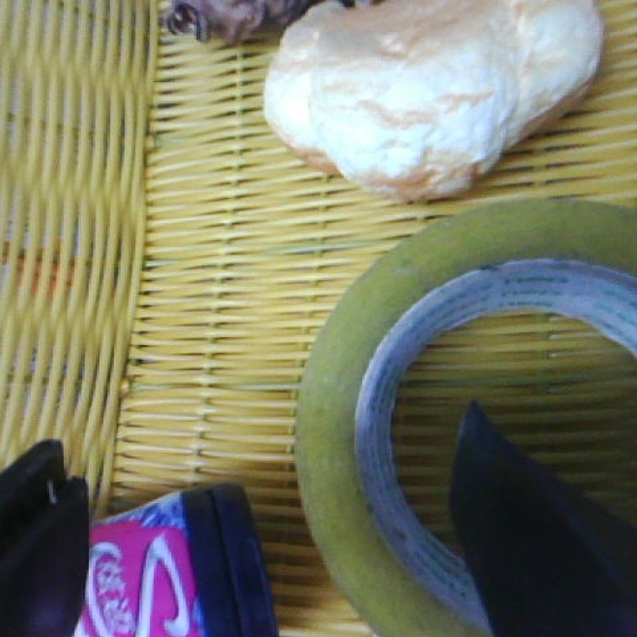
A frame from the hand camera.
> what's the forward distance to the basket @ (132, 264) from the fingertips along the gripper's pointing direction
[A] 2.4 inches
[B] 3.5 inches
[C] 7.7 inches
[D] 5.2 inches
D
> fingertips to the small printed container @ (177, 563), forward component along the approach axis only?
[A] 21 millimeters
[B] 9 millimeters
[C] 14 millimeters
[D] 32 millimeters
D
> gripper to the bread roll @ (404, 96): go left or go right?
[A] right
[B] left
A
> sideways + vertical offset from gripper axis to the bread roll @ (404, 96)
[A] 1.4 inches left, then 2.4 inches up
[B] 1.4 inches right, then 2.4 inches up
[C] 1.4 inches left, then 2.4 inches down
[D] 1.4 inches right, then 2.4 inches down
B
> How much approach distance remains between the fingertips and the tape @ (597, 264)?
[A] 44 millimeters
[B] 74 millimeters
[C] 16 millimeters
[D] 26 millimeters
A
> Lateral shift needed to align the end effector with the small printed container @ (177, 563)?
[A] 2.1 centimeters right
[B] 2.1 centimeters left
B
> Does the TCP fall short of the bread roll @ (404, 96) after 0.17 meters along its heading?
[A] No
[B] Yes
A
